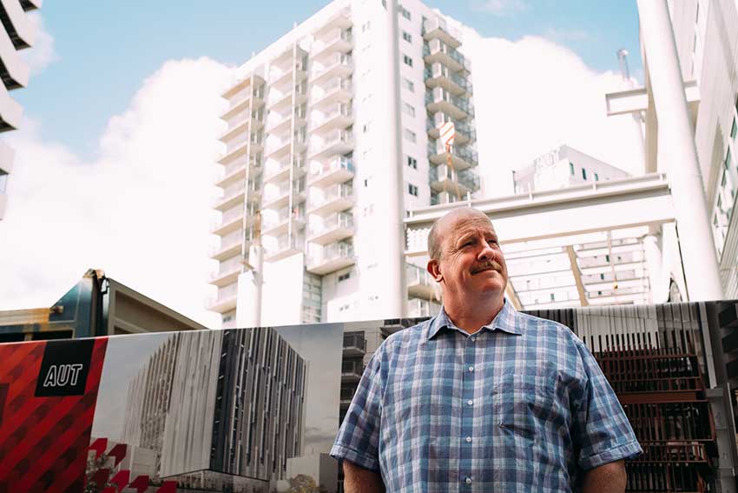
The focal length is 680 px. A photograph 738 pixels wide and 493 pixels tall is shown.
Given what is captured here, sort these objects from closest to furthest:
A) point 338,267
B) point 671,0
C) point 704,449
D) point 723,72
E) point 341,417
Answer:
point 704,449 < point 341,417 < point 723,72 < point 671,0 < point 338,267

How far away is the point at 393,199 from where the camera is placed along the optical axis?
16.1 meters

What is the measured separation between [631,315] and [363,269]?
4809 cm

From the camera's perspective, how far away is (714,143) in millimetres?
17234

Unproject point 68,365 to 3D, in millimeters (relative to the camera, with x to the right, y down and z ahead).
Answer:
(-2703, 1069, 6082)

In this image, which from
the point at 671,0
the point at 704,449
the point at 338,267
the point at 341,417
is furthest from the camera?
the point at 338,267

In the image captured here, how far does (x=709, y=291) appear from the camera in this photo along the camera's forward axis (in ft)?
41.7

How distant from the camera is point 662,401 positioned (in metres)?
4.47

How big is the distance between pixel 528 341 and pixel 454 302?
0.30m

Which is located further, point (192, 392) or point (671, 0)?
point (671, 0)

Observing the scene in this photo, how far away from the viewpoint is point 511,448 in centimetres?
209

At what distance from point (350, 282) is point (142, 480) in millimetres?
48053

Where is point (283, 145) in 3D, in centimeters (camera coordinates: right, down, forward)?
(-777, -915, 6147)

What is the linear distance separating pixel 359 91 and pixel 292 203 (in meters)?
11.2

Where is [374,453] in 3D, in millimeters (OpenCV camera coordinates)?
(20, 733, 2400)

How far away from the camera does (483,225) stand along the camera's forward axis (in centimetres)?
245

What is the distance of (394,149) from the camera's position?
54.4 ft

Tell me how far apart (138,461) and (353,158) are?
2033 inches

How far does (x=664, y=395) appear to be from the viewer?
14.7ft

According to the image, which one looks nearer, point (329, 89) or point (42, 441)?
point (42, 441)

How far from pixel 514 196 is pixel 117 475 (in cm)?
1198

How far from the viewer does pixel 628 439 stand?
2.12 metres

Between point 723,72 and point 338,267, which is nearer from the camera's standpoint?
point 723,72
